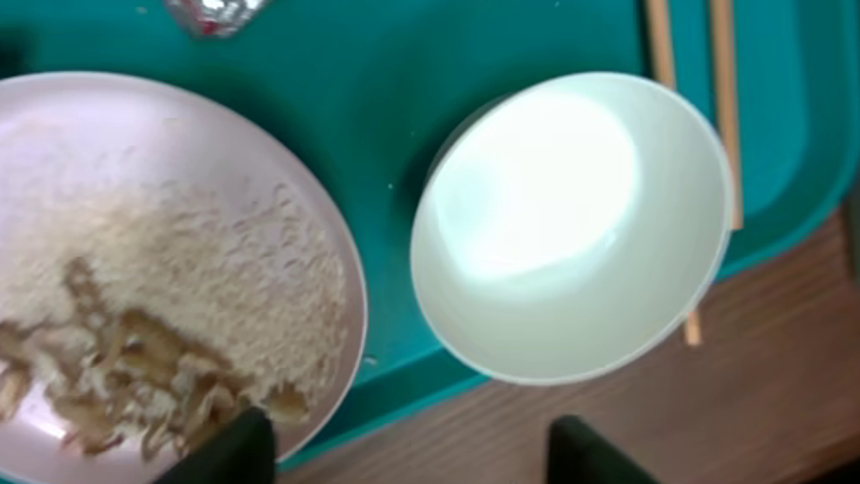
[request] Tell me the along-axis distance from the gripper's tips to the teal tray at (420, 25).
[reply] Looks like 149 millimetres.
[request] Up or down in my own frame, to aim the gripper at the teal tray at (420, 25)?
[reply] Move the gripper up.
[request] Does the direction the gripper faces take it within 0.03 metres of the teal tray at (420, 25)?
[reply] no
